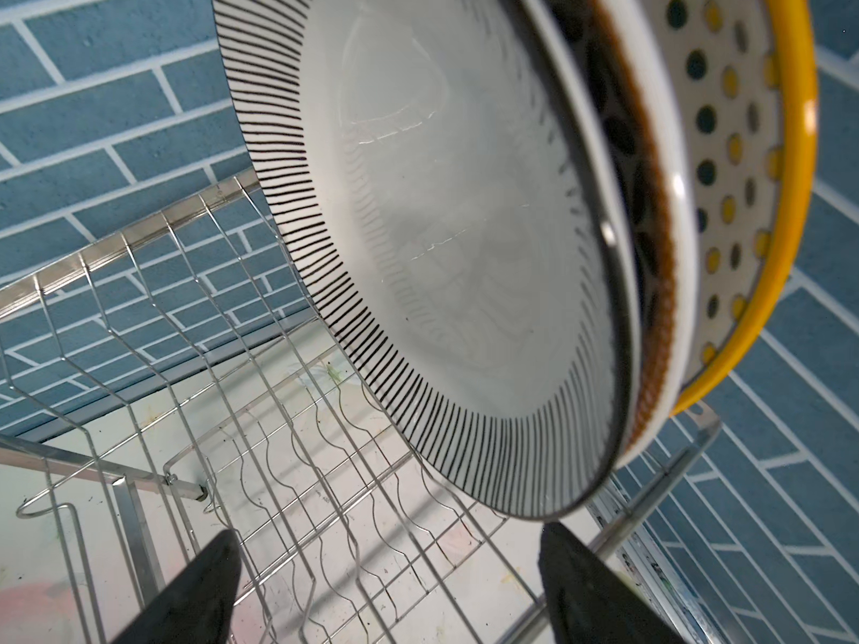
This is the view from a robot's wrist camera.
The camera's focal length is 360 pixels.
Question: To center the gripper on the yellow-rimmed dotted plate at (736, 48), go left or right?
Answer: right

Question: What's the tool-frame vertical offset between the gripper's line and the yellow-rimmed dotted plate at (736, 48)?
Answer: 0.102 meters up

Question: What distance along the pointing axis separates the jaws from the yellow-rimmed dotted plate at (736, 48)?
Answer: approx. 0.019 meters

